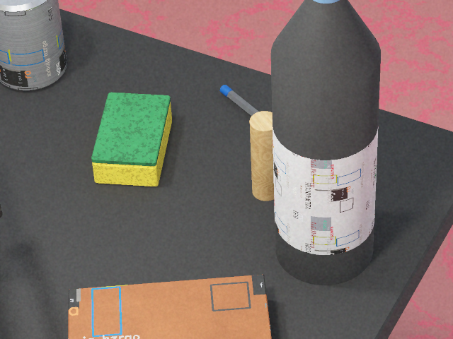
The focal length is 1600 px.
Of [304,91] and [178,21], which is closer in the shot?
[304,91]

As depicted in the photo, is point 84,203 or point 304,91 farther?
point 84,203

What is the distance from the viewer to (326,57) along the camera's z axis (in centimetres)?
124.4

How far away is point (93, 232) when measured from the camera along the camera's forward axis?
1.471 meters

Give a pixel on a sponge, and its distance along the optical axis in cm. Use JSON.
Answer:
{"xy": [132, 139], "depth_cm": 150.8}

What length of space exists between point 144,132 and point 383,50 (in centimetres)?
126.0

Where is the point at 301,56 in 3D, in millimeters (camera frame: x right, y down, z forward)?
(59, -88, 1250)

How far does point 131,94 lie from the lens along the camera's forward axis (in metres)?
1.553

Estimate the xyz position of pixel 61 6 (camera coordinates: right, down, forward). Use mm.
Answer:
(-291, -289, 2833)

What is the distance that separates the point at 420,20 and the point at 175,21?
1.390 ft

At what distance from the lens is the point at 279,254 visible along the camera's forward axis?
142.7cm

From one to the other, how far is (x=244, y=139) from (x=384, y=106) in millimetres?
1094

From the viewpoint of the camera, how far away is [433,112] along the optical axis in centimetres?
260.2

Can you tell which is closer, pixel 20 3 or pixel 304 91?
pixel 304 91

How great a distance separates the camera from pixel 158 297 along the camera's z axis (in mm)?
1368

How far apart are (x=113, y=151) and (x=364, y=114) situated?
0.303 metres

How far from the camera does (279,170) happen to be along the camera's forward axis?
134.7 cm

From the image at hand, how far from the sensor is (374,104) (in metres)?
1.294
